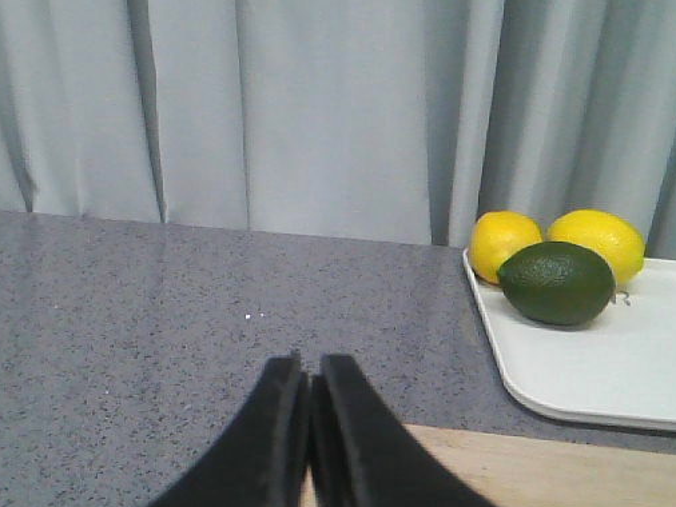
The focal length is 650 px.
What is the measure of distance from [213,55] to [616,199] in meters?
0.430

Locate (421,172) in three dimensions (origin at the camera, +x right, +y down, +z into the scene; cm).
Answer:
(8.4, -8.2, 66.4)

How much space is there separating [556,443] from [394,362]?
0.129m

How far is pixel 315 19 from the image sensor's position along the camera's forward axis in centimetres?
60.5

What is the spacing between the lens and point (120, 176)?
0.661 meters

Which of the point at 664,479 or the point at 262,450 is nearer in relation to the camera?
the point at 262,450

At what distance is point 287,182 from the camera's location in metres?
0.669

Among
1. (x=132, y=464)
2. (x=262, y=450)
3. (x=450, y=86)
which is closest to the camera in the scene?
(x=262, y=450)

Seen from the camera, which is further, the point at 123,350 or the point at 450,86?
the point at 450,86

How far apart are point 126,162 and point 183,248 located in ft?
0.365

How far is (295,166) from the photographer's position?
0.662m

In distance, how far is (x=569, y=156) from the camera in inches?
27.64

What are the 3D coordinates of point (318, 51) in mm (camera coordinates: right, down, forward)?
(-18, -191, 617)

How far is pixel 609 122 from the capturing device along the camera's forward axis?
0.679 meters

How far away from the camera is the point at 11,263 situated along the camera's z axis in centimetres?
57.1

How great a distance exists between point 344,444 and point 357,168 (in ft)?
1.920

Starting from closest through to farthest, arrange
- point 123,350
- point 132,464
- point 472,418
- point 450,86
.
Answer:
point 132,464, point 472,418, point 123,350, point 450,86

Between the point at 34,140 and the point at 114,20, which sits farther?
the point at 34,140

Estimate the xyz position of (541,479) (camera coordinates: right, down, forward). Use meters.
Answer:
(0.107, 0.119, 0.353)

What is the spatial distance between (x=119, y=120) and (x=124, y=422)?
1.144ft

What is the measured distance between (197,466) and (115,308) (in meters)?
0.461

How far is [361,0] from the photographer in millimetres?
598

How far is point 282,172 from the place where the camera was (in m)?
0.665
